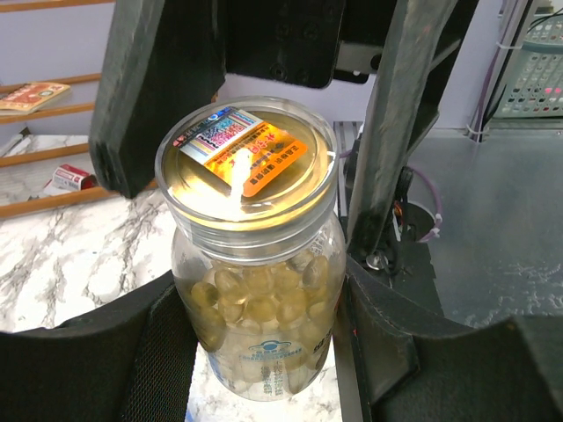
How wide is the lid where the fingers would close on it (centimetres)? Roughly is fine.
4 centimetres
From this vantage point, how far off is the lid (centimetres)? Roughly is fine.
7 centimetres
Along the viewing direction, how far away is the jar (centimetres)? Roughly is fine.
7 centimetres
